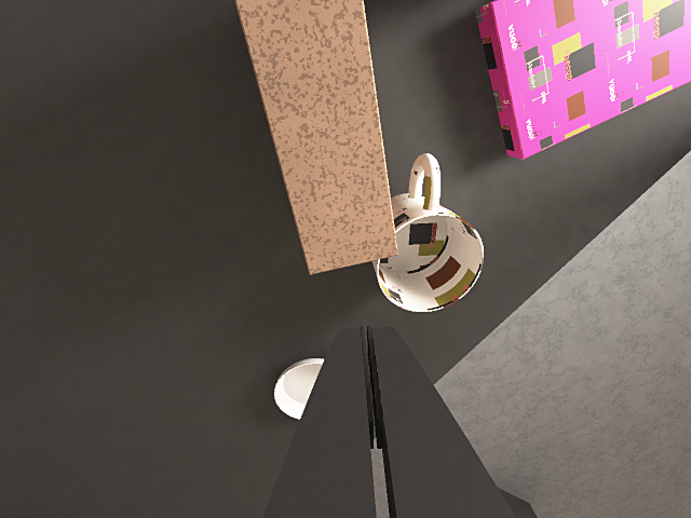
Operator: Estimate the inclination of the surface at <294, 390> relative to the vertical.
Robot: 90°.
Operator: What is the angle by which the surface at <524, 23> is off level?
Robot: 0°.
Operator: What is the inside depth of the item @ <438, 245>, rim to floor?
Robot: 2in.
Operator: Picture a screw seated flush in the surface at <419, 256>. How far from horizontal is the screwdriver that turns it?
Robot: 90°.
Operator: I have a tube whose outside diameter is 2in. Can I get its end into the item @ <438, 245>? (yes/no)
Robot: Yes.
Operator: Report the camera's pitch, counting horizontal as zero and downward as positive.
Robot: 64°.
